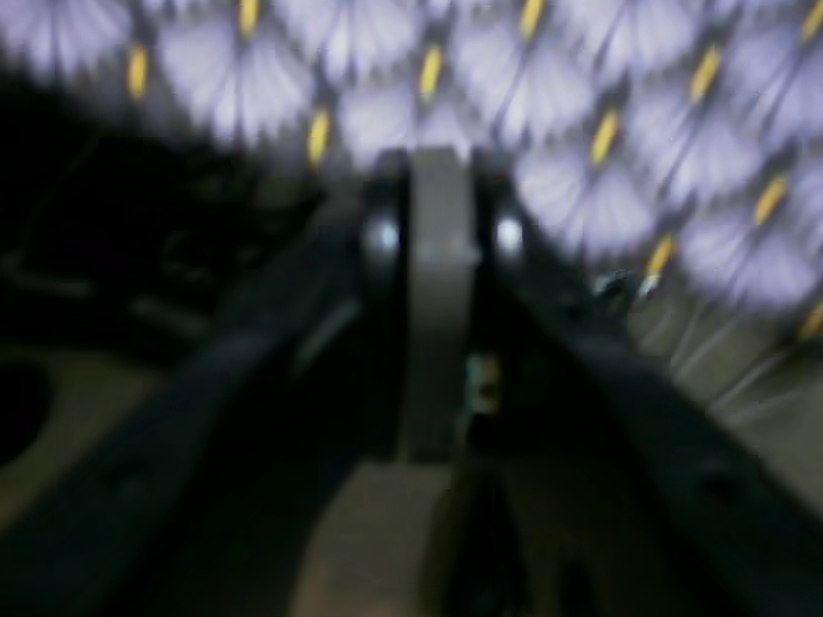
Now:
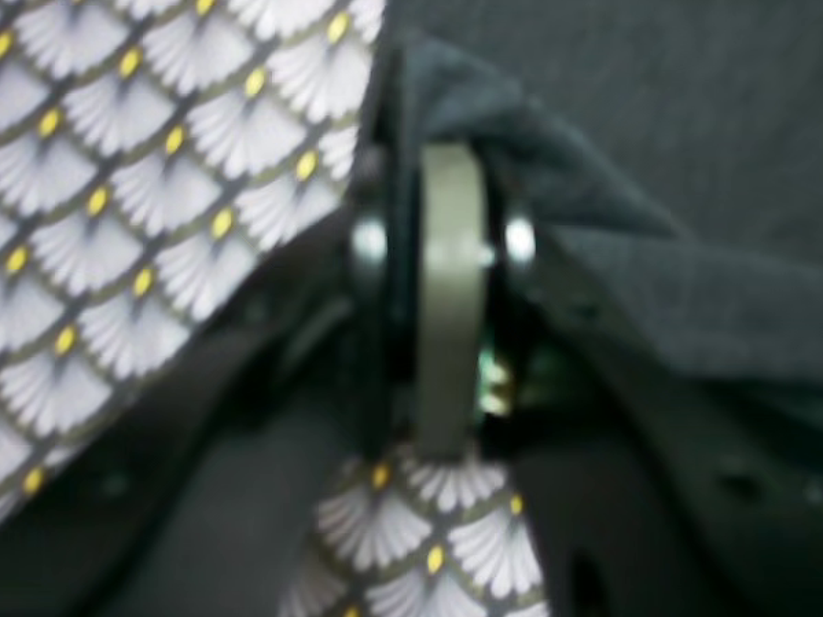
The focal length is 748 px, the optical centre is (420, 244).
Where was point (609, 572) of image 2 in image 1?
on the gripper
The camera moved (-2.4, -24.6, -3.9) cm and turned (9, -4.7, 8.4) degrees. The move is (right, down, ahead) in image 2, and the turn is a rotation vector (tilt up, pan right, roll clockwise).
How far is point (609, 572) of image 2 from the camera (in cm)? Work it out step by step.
Match in image 1: it moves with the camera, so can't triangulate
Depth ≈ 7.2 cm
